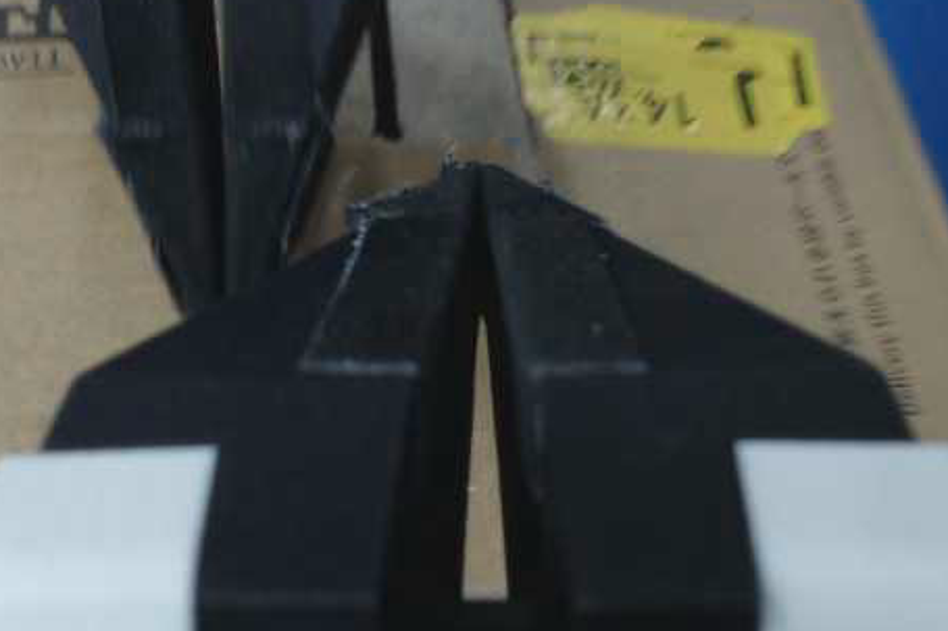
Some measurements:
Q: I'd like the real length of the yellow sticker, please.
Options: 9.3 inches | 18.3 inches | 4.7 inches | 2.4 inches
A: 2.4 inches
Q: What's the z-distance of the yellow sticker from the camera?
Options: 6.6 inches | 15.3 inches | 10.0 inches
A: 10.0 inches
